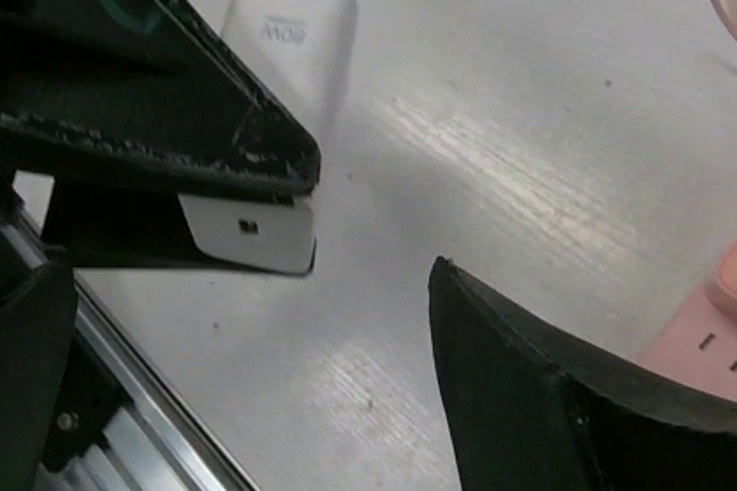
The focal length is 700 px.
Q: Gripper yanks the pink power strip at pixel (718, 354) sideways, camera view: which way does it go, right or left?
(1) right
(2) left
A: 2
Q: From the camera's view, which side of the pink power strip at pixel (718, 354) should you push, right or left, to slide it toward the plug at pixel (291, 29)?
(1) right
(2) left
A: 1
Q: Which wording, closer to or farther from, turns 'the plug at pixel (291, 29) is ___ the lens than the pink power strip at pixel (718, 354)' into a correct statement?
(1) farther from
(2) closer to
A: 2
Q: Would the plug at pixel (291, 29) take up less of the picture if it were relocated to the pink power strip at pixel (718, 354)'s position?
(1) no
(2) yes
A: 2
